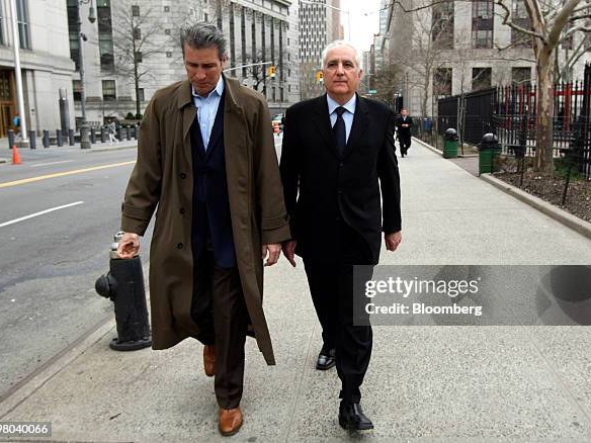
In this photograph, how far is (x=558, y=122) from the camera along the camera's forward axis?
15.4 m

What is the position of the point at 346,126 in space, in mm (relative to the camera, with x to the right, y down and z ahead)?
(283, -525, 3304)

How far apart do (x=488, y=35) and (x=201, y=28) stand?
69851mm

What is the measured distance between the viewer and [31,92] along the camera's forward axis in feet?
144

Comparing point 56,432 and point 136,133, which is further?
point 136,133

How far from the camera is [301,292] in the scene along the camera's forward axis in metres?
5.75

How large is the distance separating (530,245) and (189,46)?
5633mm

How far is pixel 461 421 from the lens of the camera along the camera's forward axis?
326cm

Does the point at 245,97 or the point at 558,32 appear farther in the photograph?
the point at 558,32

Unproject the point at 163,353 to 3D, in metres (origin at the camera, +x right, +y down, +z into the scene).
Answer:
(-0.95, 0.95, 4.29)

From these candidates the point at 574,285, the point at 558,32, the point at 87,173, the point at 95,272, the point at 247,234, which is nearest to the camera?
the point at 247,234

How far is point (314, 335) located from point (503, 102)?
1877 centimetres

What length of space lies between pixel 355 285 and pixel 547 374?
1.51 meters

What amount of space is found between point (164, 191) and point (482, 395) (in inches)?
86.7

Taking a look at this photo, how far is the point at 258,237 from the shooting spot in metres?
3.27

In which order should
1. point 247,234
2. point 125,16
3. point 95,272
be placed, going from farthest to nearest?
point 125,16 → point 95,272 → point 247,234

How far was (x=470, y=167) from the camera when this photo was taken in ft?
59.1

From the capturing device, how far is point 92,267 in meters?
7.26

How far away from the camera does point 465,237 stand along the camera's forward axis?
7.91m

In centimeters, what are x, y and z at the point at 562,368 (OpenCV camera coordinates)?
(175, 97, 391)

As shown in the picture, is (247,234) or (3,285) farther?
(3,285)

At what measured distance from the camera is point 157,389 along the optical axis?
3706 millimetres

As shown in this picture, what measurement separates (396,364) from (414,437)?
94 centimetres
